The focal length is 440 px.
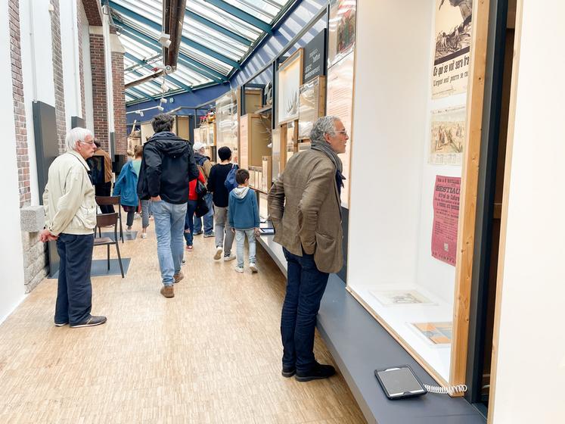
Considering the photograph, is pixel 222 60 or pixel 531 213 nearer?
pixel 531 213

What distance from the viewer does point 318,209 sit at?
2.53 meters

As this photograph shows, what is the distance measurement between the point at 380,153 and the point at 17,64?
12.4ft

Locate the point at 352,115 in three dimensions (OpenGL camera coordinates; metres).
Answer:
(0.56, 0.76, -3.50)

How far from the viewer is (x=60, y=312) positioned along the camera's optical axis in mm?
3836

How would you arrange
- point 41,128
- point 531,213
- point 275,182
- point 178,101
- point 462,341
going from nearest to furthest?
point 531,213
point 462,341
point 275,182
point 41,128
point 178,101

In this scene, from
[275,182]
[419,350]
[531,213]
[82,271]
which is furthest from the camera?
[82,271]

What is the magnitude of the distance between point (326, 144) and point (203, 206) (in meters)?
3.79

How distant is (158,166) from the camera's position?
443 cm

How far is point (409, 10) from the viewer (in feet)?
11.5

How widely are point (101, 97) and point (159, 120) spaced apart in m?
8.82

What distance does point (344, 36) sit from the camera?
12.3 feet

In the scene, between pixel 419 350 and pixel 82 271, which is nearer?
pixel 419 350

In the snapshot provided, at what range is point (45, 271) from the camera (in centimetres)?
533

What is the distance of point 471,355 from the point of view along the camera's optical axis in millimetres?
1991

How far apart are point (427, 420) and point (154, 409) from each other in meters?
1.56

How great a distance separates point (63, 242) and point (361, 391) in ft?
8.87

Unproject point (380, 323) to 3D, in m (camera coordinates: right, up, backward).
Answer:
(0.66, -0.75, -2.97)

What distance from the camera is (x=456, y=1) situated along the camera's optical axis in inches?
123

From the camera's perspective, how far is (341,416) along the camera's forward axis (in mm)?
2549

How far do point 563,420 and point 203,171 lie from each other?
6697mm

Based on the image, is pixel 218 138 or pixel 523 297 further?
pixel 218 138

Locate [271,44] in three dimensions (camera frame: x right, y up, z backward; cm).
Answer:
(-29, 453, -1195)
